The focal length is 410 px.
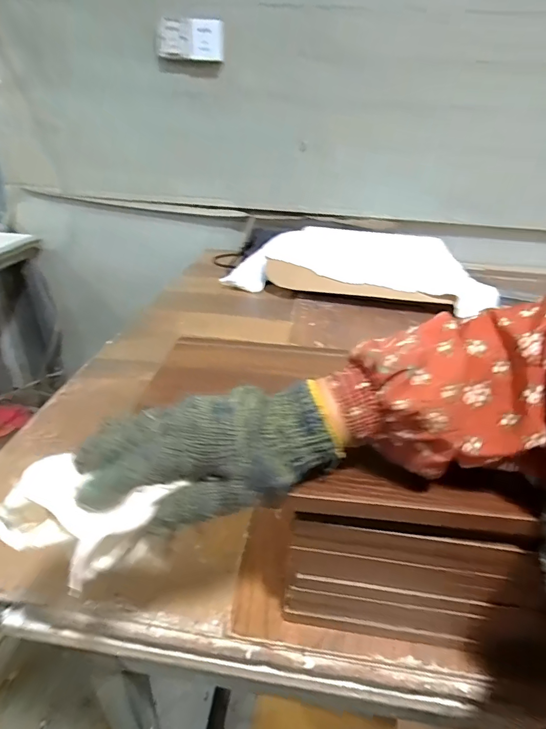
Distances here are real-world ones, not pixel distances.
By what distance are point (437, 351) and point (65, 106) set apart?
4.662ft

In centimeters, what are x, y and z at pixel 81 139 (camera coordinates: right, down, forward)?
(-59.8, -70.3, 126.9)

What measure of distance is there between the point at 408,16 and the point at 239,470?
52.47 inches

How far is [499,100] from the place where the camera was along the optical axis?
1054mm

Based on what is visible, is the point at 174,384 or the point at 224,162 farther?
the point at 224,162

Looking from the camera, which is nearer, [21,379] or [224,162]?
[224,162]

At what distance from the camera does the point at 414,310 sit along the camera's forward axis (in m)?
0.93

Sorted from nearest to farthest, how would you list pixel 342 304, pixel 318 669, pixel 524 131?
1. pixel 318 669
2. pixel 342 304
3. pixel 524 131

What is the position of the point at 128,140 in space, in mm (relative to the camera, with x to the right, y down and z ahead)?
(-462, -718, 1300)

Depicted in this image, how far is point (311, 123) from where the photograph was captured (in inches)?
45.78

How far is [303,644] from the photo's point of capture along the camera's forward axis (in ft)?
1.08

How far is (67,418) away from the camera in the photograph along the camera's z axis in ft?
1.88

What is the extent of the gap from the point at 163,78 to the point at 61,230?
0.60 meters

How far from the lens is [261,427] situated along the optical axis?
0.818 feet

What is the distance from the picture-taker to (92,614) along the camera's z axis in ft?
1.12

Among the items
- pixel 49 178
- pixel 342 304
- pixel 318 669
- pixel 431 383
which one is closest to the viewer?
pixel 431 383

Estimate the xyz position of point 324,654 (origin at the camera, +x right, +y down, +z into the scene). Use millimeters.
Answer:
(42, 235, 328)

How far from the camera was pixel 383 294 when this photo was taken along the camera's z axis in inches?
36.33

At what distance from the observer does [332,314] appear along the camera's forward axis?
0.91m

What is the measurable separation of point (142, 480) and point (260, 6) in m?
1.21

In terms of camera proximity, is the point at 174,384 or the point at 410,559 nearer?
the point at 410,559

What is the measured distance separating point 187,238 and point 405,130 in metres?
0.76

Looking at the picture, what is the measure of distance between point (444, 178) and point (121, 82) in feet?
3.29
